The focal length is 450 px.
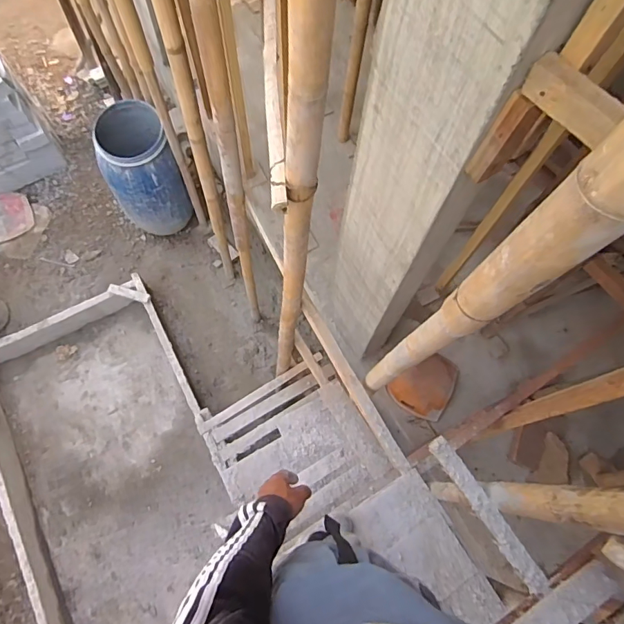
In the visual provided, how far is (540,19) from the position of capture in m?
0.744

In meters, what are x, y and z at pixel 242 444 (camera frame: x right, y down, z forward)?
(-0.392, 0.753, 2.570)

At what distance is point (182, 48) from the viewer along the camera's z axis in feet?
5.402

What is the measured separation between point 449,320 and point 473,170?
457 millimetres

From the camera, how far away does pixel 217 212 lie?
269.1 cm

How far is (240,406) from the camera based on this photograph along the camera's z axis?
2618 mm

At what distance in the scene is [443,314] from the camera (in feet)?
2.708

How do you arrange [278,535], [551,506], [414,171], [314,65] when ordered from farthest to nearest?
1. [414,171]
2. [551,506]
3. [314,65]
4. [278,535]

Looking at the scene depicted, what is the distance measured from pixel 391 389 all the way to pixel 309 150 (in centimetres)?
203.3

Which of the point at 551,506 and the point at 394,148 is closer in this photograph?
the point at 551,506

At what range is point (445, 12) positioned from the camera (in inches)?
36.13

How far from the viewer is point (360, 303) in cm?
227.1

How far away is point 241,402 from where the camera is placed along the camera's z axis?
2629 millimetres

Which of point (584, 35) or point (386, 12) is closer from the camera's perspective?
point (584, 35)

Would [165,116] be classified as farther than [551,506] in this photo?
Yes

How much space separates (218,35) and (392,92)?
0.491 m

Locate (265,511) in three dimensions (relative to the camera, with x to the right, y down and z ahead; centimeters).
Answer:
(-6.2, 26.2, 59.6)

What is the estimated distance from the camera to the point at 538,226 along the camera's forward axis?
0.508m

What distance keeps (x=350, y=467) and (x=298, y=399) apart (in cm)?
75.3

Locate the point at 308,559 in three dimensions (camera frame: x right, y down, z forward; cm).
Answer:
(-0.4, 31.7, 58.1)

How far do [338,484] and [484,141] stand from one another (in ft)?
4.801

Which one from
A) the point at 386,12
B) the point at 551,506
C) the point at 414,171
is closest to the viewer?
the point at 551,506

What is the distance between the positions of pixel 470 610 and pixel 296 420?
1.319 metres
